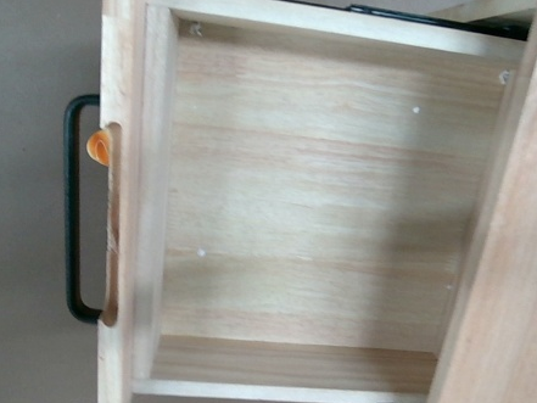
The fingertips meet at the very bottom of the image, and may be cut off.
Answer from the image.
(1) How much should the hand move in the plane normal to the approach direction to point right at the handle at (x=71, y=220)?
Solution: Left by 13.0 cm, then up by 3.6 cm.
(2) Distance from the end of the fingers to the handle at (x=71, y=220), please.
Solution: About 23.0 cm.
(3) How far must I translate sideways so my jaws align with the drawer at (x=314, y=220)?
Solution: Right by 5.3 cm.
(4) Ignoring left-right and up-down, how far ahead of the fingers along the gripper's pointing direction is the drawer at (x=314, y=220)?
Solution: About 25.0 cm.
